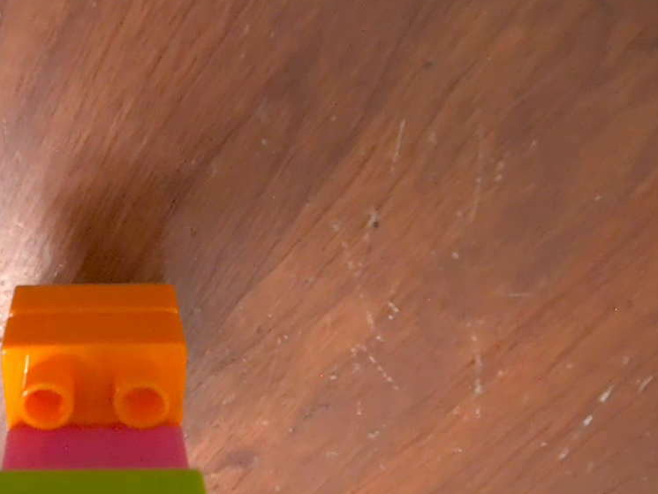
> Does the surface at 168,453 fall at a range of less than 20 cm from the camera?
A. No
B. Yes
B. Yes
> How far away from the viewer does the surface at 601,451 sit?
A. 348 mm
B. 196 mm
B. 196 mm
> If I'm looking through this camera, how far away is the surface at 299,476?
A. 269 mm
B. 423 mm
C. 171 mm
C. 171 mm
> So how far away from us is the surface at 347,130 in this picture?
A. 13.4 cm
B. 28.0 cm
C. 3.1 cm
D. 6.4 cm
A. 13.4 cm
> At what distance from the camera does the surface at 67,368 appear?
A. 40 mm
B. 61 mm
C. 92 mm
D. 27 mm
C. 92 mm
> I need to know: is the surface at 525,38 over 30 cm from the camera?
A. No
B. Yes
A. No
